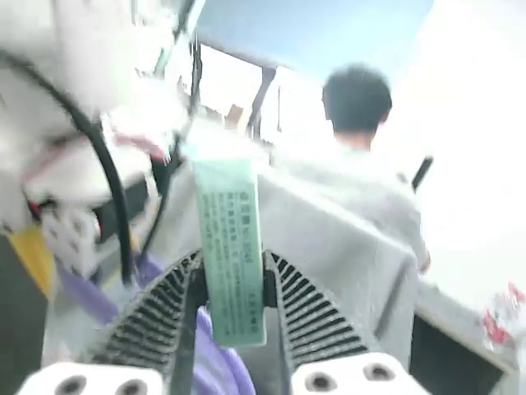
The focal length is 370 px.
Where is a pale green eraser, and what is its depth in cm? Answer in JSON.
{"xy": [225, 181], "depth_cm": 10.8}
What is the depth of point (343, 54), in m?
2.098
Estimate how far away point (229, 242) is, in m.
0.114
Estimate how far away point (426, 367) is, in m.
1.383
